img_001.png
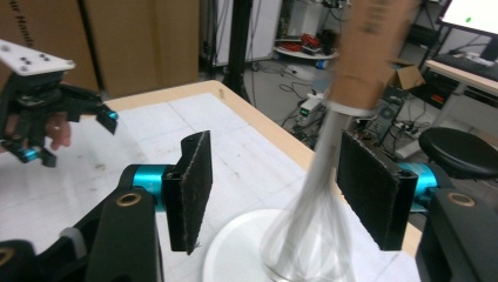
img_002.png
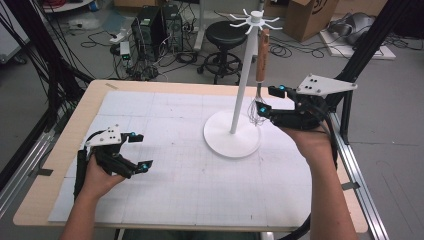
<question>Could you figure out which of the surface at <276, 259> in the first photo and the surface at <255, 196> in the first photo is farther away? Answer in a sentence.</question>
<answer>The surface at <255, 196> in the first photo is farther.</answer>
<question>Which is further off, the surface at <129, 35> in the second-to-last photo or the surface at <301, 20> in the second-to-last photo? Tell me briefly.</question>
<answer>the surface at <301, 20> in the second-to-last photo</answer>
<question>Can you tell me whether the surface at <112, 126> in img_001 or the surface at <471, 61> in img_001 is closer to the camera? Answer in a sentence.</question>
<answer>It looks like the surface at <112, 126> in img_001 is nearer.</answer>
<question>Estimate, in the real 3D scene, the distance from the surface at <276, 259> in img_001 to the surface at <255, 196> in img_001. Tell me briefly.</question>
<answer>Roughly 12.3 cm.</answer>
